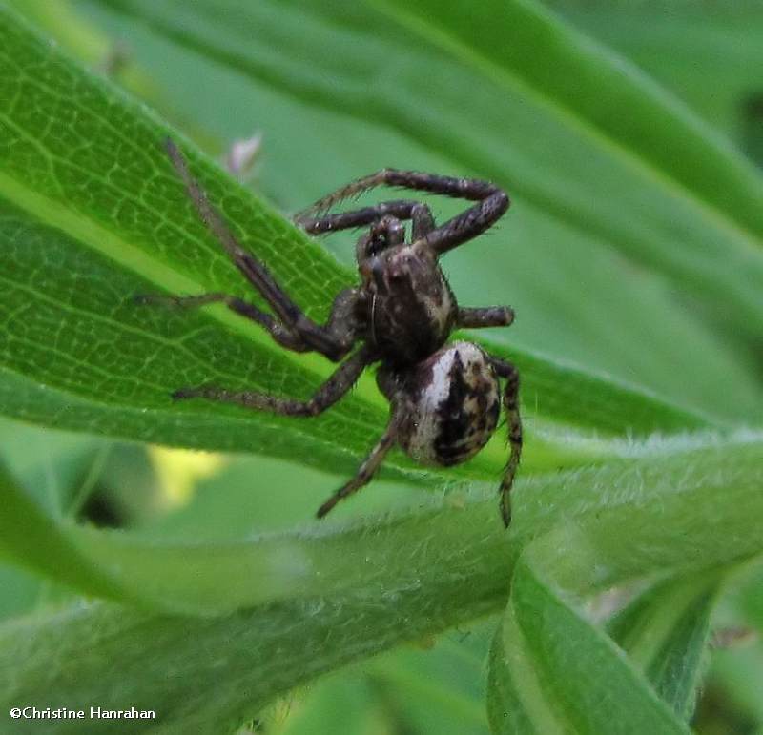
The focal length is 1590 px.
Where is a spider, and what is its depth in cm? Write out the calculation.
Position in the image: (385, 325)
Edges: (168, 139), (517, 465)
Size in the image = √((517 - 168)² + (465 - 139)²) = 478 px
True size ≈ 1.2 cm
Distance = focal length × true size / size in the image = 1590 × 1.2 / 478 = 4.0 cm
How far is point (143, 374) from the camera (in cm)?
3.1
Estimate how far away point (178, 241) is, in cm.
3.1
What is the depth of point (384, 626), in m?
0.03
